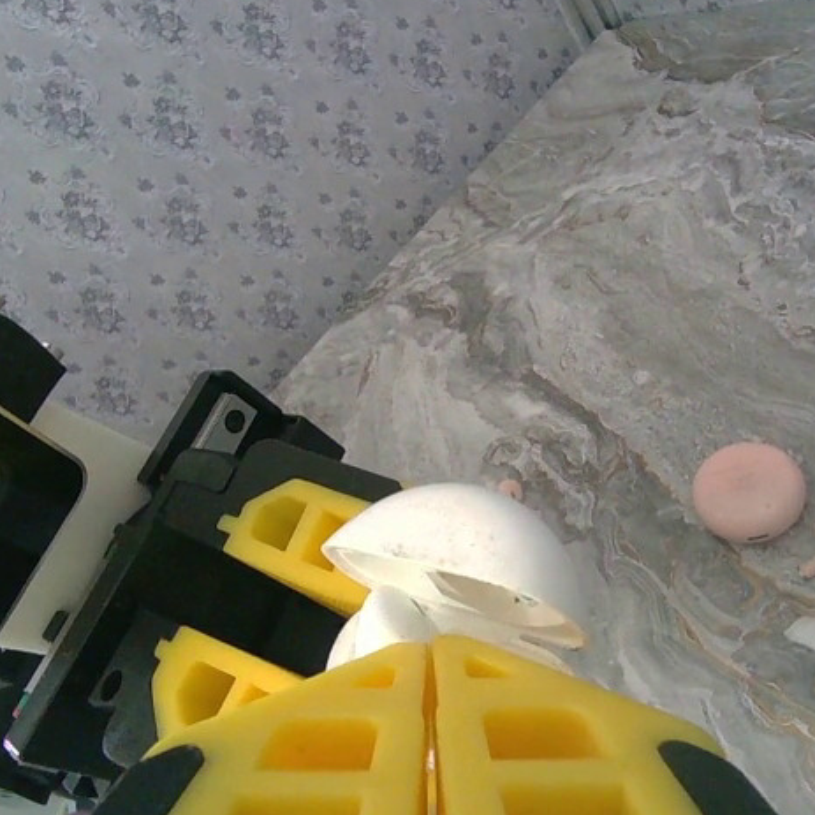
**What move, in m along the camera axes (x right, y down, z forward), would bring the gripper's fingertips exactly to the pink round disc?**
(0.148, 0.002, 0.218)

